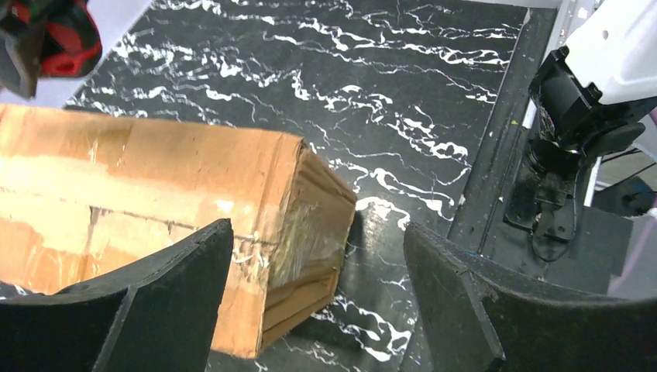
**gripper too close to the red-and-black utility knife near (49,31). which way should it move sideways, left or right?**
right

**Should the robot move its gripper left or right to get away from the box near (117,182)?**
right

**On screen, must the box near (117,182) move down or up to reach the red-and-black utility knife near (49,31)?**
up

